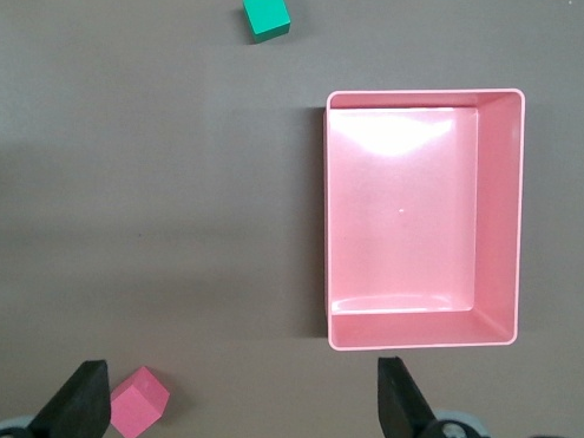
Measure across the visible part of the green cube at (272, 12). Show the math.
Physical span ≈ 5.2 cm
Edges: (248, 20), (286, 8)
Span in the image = √((286 − 248)² + (20 − 8)²) = 40 px
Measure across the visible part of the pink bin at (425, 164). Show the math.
Physical span ≈ 25.3 cm
Edges: (326, 219), (519, 219)
Span in the image = 519 − 326 = 193 px
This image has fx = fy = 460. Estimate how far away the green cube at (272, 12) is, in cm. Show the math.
Depth = focal length × physical span / span in the image = 460 × 5.2 / 40 = 59.8 cm
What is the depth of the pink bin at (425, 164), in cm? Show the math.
Depth = focal length × physical span / span in the image = 460 × 25.3 / 193 = 60.3 cm
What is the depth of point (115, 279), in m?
0.661
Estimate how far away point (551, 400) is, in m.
0.692
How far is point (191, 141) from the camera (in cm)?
64.4
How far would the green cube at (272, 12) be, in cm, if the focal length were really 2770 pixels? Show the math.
Depth = focal length × physical span / span in the image = 2770 × 5.2 / 40 = 360.1 cm
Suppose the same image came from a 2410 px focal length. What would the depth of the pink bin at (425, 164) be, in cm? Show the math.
Depth = focal length × physical span / span in the image = 2410 × 25.3 / 193 = 315.9 cm
